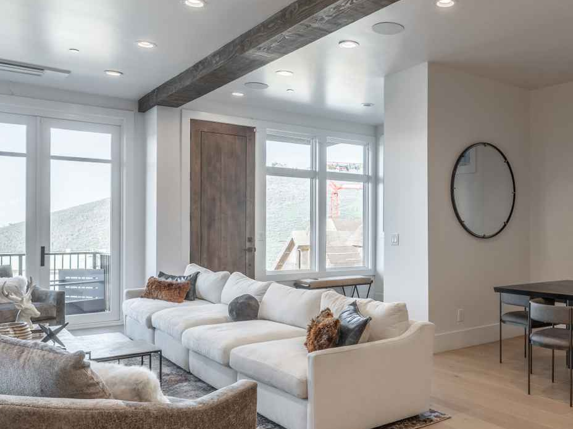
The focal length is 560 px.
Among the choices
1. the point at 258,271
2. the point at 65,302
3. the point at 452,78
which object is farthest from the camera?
the point at 258,271

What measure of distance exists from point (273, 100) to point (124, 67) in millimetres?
1947

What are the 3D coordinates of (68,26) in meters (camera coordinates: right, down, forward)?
(-1.71, -1.53, 5.18)

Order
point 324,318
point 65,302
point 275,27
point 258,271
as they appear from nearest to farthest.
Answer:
point 324,318 → point 275,27 → point 65,302 → point 258,271

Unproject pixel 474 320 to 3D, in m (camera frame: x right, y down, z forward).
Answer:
(1.97, 1.12, 5.60)

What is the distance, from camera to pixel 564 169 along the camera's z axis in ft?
18.9

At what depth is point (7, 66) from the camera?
646 centimetres

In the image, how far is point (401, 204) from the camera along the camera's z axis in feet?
18.7

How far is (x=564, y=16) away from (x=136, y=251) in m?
5.78

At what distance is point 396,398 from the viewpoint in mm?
3358

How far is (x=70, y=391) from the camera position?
201cm

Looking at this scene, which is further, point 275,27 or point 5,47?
point 5,47

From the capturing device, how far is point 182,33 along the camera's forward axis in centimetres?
517

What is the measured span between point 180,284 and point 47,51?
2538mm

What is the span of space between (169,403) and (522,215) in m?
4.97

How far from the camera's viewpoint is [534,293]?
13.5 ft

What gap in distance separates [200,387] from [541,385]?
8.68 feet

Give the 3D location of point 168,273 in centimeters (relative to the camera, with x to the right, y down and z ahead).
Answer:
(-133, 72, 706)

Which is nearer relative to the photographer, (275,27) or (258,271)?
(275,27)

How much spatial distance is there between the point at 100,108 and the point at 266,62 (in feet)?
10.8

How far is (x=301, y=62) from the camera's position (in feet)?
18.6

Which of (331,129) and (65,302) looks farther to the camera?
(331,129)

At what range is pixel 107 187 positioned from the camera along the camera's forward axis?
7.76 metres
